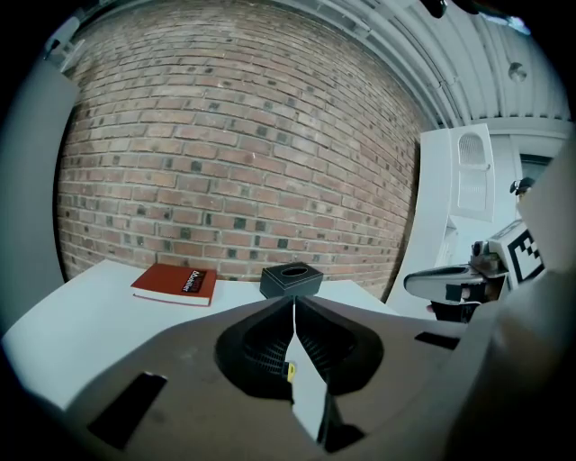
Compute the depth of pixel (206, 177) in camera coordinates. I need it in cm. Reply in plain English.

The z-distance from the camera to pixel (206, 177) is 39.5 centimetres.

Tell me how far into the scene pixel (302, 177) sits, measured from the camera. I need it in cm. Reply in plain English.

Relative to the camera, pixel (302, 177) sits at a depth of 51.3 centimetres.

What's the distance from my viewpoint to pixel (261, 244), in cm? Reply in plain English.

As far as I can tell, pixel (261, 244) is 51.0 centimetres from the camera.

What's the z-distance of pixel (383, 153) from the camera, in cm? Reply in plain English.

In camera coordinates, pixel (383, 153) has a depth of 64.4 centimetres.

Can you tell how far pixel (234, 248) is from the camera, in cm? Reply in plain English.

From the lens, pixel (234, 248) is about 47.7 centimetres away.

